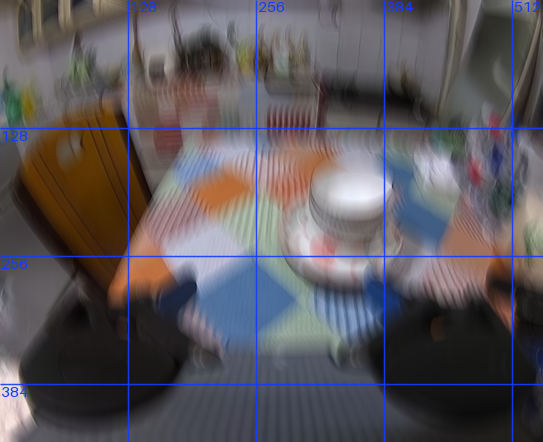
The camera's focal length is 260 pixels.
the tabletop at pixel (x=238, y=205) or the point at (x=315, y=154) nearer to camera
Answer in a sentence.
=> The nearer one is the tabletop at pixel (x=238, y=205).
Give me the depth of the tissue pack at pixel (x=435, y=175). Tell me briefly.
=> Maybe 510 millimetres.
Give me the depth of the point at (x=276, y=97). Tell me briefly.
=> Approximately 1308 millimetres.
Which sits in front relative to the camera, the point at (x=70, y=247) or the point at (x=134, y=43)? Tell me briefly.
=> The point at (x=70, y=247).
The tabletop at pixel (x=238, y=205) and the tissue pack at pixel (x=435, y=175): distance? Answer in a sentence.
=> I'd say 441 millimetres.
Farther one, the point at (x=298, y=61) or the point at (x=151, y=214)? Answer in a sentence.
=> The point at (x=298, y=61) is the more distant one.
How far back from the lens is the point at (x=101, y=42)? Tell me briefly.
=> Depth: 1346 millimetres.
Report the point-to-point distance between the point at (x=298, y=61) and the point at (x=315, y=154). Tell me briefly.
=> approx 1183 millimetres
